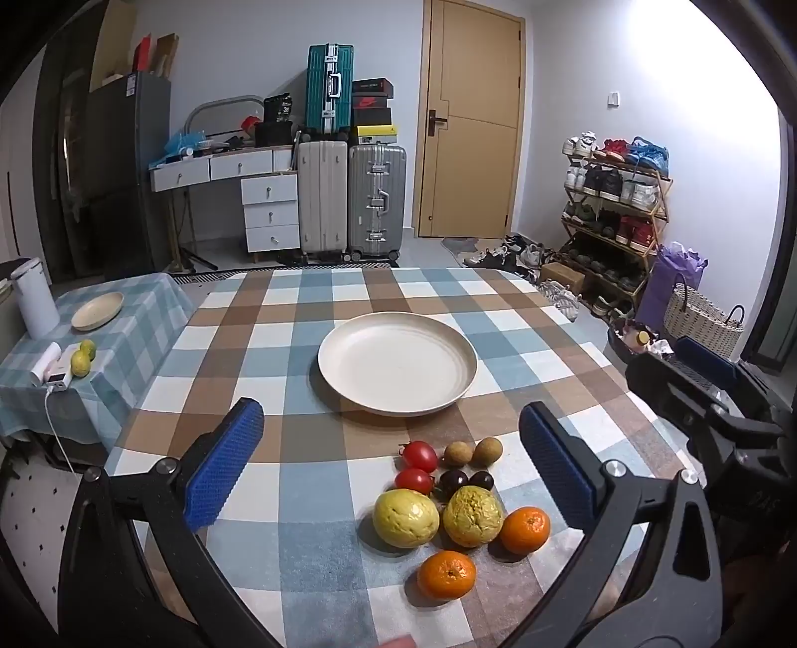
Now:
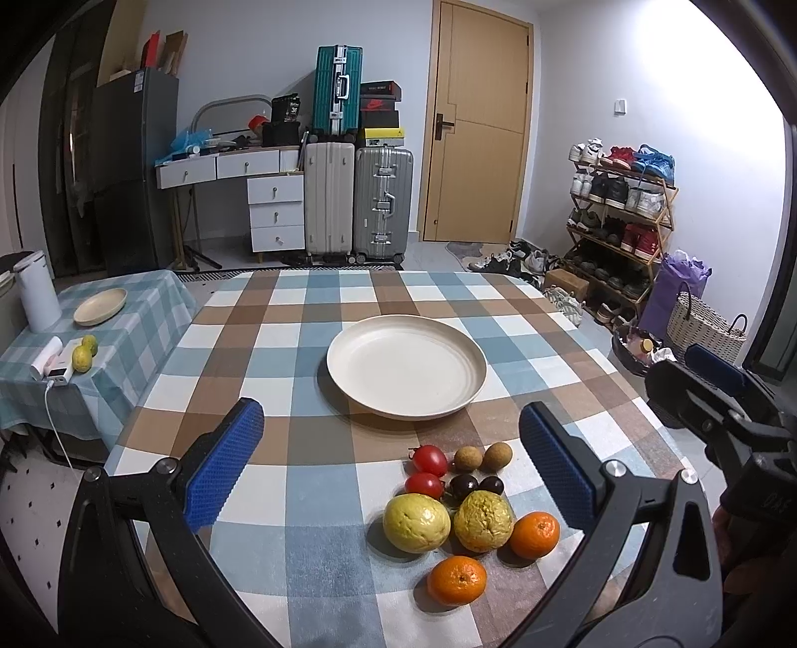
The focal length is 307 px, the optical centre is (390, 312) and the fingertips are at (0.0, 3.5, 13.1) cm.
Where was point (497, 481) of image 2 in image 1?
[487, 476]
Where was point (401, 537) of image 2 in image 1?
[390, 532]
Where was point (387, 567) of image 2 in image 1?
[378, 562]
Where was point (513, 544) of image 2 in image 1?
[503, 539]
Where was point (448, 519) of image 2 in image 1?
[437, 514]
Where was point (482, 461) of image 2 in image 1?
[473, 456]
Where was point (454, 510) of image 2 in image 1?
[444, 505]
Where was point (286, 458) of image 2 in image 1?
[279, 456]
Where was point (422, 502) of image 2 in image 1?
[410, 497]
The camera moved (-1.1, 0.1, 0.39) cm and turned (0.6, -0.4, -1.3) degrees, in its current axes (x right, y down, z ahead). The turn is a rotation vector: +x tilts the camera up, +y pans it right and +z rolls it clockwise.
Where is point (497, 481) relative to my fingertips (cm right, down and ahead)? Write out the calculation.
Same point in image 1: (487, 476)
Lens distortion: too large to triangulate
Depth by eye ≈ 25.1 cm
Right of the camera ≈ 10.3 cm
Down from the camera ≈ 16.3 cm
Offset = (right, down, depth) - fingertips = (10.3, 16.3, 25.1) - (0.0, 3.5, 13.1) = (10.3, 12.8, 12.0) cm
Would the fingertips close on that exact spot? no
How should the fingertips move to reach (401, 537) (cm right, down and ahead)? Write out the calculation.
Same point in image 1: (390, 532)
Lens distortion: too large to triangulate
Depth by eye ≈ 18.8 cm
Right of the camera ≈ 0.8 cm
Down from the camera ≈ 17.2 cm
Offset = (right, down, depth) - fingertips = (0.8, 17.2, 18.8) - (0.0, 3.5, 13.1) = (0.8, 13.7, 5.7) cm
Would the fingertips close on that exact spot? no
